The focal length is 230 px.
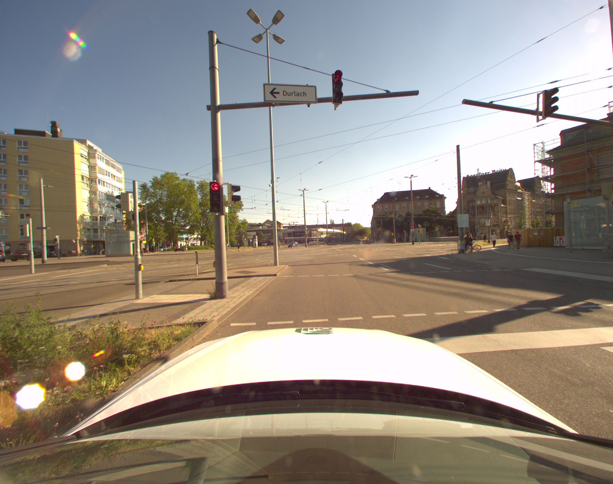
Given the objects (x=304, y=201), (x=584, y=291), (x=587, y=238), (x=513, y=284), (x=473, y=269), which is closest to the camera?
(x=584, y=291)

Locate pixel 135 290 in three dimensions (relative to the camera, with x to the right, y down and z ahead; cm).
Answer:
(-631, 179, 828)

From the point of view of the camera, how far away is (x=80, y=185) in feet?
154

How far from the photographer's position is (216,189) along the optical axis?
6062mm

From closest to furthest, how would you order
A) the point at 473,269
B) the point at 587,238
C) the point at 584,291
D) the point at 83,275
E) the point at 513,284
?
the point at 584,291 → the point at 513,284 → the point at 473,269 → the point at 83,275 → the point at 587,238

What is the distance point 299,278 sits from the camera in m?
9.55

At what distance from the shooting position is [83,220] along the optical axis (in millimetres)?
47504

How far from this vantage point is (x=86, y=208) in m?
48.5

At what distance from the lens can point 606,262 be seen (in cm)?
1161

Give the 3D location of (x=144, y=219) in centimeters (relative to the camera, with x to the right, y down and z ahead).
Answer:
(-3881, -497, 5366)

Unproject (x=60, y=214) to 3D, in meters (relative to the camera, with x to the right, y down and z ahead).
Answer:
(-48.55, -5.01, 44.43)

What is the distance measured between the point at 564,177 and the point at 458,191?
15095 mm

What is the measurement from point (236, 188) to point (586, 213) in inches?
1094

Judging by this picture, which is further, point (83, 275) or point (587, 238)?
point (587, 238)

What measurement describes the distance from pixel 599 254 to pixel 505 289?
14629 mm

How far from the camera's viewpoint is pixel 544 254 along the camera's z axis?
53.2 feet

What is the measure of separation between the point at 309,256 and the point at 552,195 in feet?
99.1

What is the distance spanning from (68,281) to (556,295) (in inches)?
752

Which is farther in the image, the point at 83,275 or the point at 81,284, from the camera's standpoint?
the point at 83,275

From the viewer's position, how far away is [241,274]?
10.5 meters

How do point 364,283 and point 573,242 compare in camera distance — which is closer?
point 364,283

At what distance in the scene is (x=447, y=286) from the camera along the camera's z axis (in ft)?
24.7

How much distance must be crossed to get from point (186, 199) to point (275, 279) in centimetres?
5330
